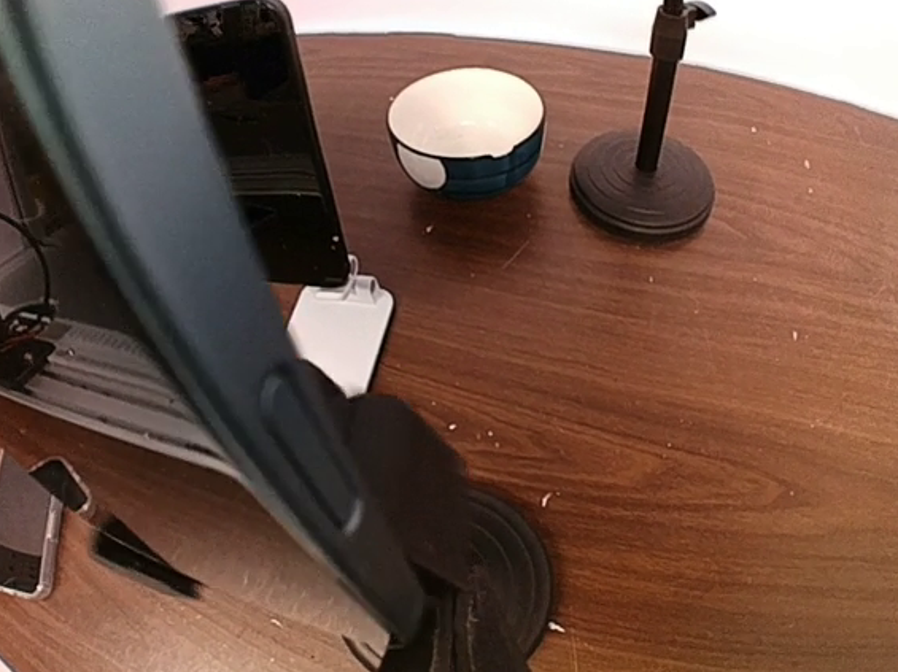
**If you push the phone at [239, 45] sideways from its left side, as seen from the camera, does it move away from the gripper or toward the gripper?**
toward the gripper

**Suppose someone pokes the phone so it slides left in the picture; does it go away from the centre or toward the centre of the frame?**
away from the centre

